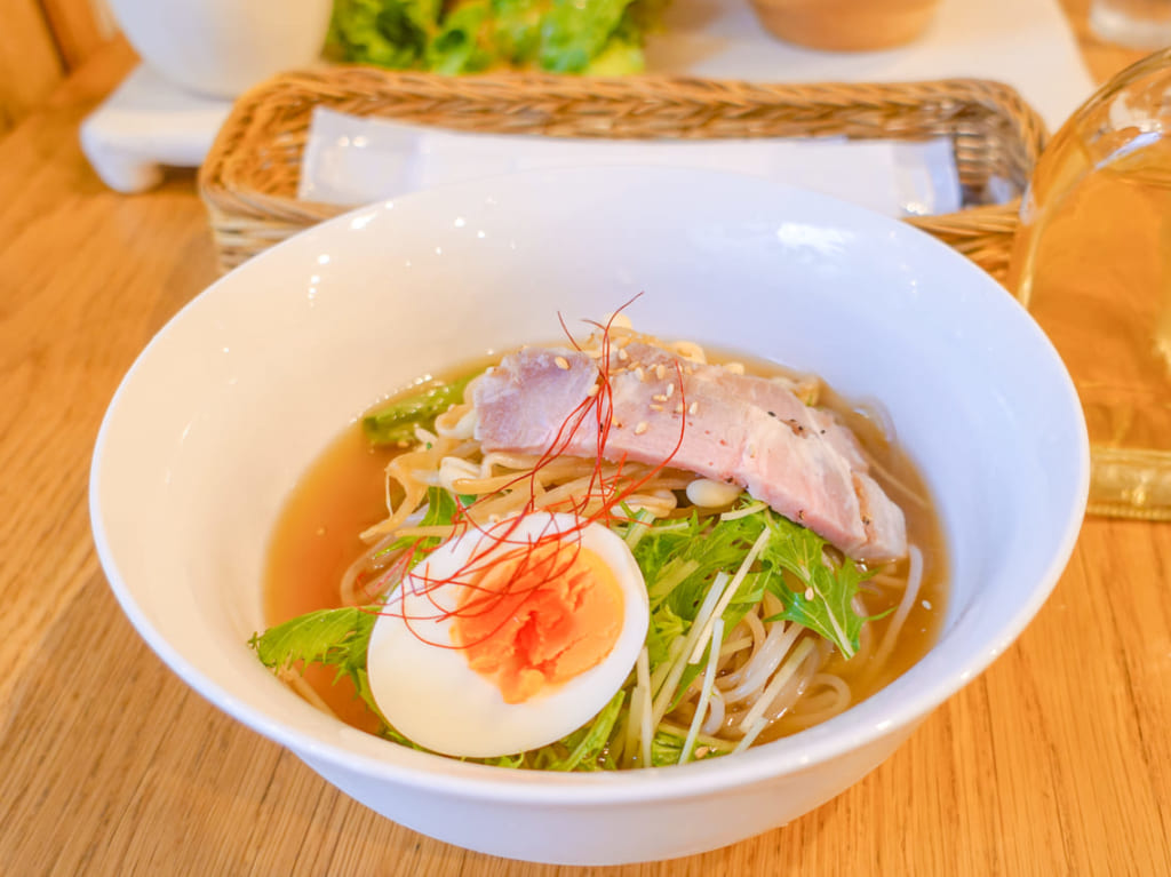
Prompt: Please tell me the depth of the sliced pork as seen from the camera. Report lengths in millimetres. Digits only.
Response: 240

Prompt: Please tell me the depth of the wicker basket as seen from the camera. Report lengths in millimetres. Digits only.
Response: 356

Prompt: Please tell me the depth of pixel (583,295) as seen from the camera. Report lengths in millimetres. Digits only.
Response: 286

